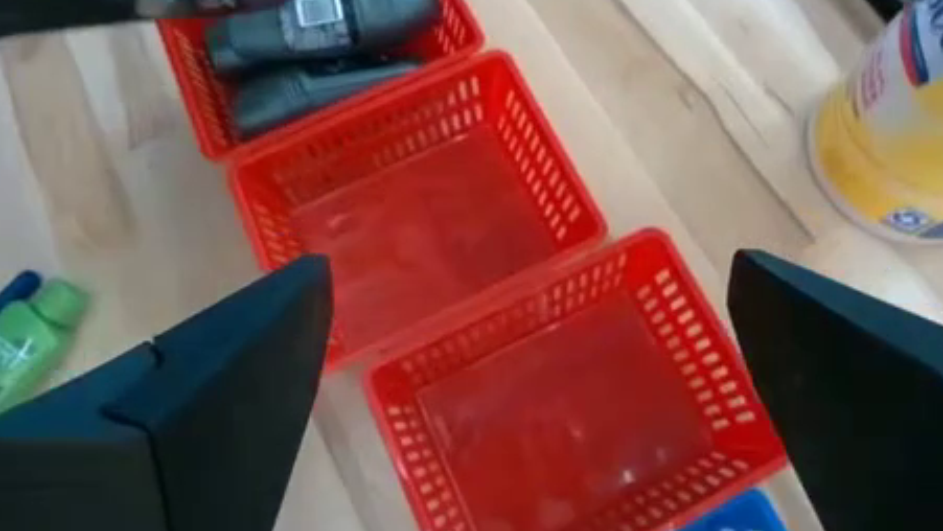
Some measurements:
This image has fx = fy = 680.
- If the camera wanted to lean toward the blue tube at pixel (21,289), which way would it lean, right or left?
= left
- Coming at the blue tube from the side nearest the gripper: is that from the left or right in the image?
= right
